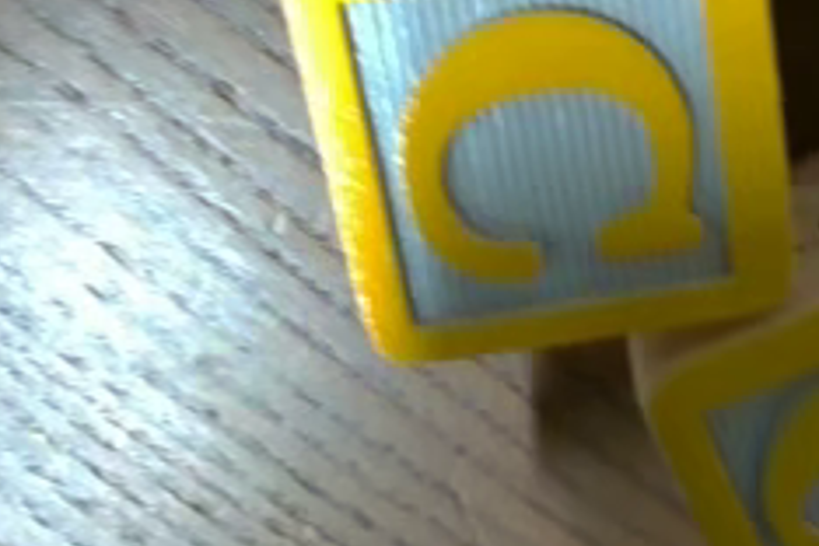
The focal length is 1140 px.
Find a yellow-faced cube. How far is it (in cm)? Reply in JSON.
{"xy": [526, 22], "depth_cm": 7.2}
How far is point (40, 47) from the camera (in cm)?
10.3
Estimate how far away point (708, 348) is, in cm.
7.9
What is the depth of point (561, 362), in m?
0.113
